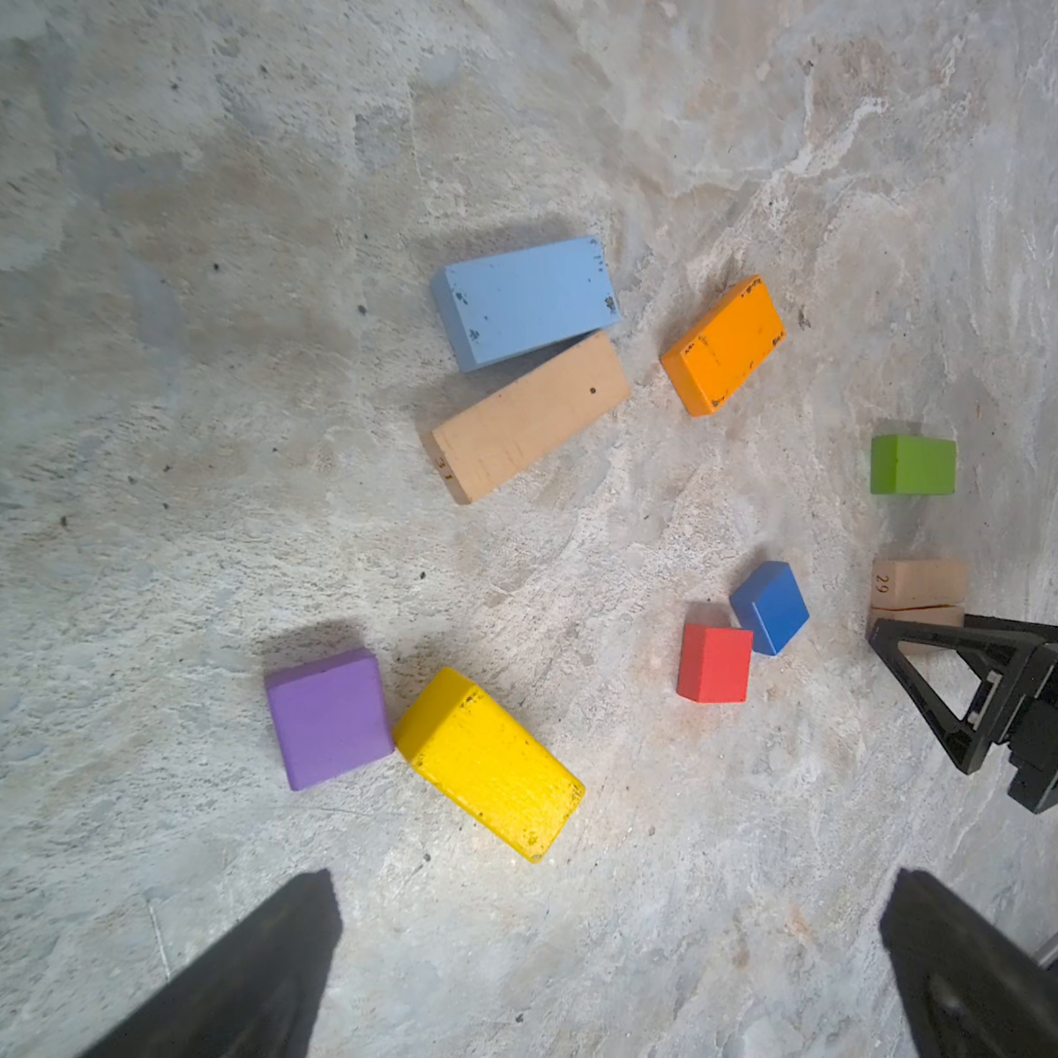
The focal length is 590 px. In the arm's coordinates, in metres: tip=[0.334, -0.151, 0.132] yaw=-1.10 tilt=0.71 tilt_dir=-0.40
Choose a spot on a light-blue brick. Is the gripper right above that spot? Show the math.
Light-blue brick: pixel (525, 300)
Spot straight below the gripper: (425, 743)
Offset right in the picture ≈ 0.037 m
Offset up in the picture ≈ 0.130 m
Picture right, in the arm's axes = (cos(yaw), sin(yaw)) = (cos(-1.10), sin(-1.10)) = (0.454, -0.891)
Picture up, in the arm's axes = (-sin(yaw), cos(yaw)) = (0.891, 0.454)
Move = offset right × picture right + offset up × picture up = 0.037 × (0.454, -0.891) + 0.130 × (0.891, 0.454) = (0.133, 0.026) m
Target = tip + move = (0.334, -0.151) + (0.133, 0.026) = (0.467, -0.125) m
Length of the move = √(0.133² + 0.026²) = 0.136 m
Lined up (within 0.02 m)? 0.136 ≥ 0.02, so no
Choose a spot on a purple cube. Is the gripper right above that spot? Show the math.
Purple cube: pixel (330, 717)
Spot straight below the gripper: (425, 743)
Offset right in the picture ≈ -0.024 m
Offset up in the picture ≈ 0.009 m
Picture right, in the arm's axes = (cos(yaw), sin(yaw)) = (cos(-1.10), sin(-1.10)) = (0.454, -0.891)
Picture up, in the arm's axes = (-sin(yaw), cos(yaw)) = (0.891, 0.454)
Move = offset right × picture right + offset up × picture up = -0.024 × (0.454, -0.891) + 0.009 × (0.891, 0.454) = (-0.003, 0.025) m
Target = tip + move = (0.334, -0.151) + (-0.003, 0.025) = (0.331, -0.126) m
Length of the move = √((-0.003)² + 0.025²) = 0.025 m
Lined up (within 0.02 m)? 0.025 ≥ 0.02, so no
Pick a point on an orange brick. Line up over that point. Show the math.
Orange brick: pixel (722, 346)
Spot straight below the gripper: (425, 743)
Offset right in the picture ≈ 0.126 m
Offset up in the picture ≈ 0.131 m
Picture right, in the arm's axes = (cos(yaw), sin(yaw)) = (cos(-1.10), sin(-1.10)) = (0.454, -0.891)
Picture up, in the arm's axes = (-sin(yaw), cos(yaw)) = (0.891, 0.454)
Move = offset right × picture right + offset up × picture up = 0.126 × (0.454, -0.891) + 0.131 × (0.891, 0.454) = (0.174, -0.053) m
Target = tip + move = (0.334, -0.151) + (0.174, -0.053) = (0.508, -0.204) m
Length of the move = √(0.174² + (-0.053)²) = 0.182 m
Lined up to begin with (within 0.02 m)? 0.182 ≥ 0.02, so no
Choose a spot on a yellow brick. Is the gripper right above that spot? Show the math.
Yellow brick: pixel (488, 763)
Spot straight below the gripper: (425, 743)
Offset right in the picture ≈ 0.019 m
Offset up in the picture ≈ -0.009 m
Picture right, in the arm's axes = (cos(yaw), sin(yaw)) = (cos(-1.10), sin(-1.10)) = (0.454, -0.891)
Picture up, in the arm's axes = (-sin(yaw), cos(yaw)) = (0.891, 0.454)
Move = offset right × picture right + offset up × picture up = 0.019 × (0.454, -0.891) + (-0.009) × (0.891, 0.454) = (0.001, -0.021) m
Target = tip + move = (0.334, -0.151) + (0.001, -0.021) = (0.335, -0.172) m
Length of the move = √(0.001² + (-0.021)²) = 0.021 m
Lined up (within 0.02 m)? 0.021 ≥ 0.02, so no
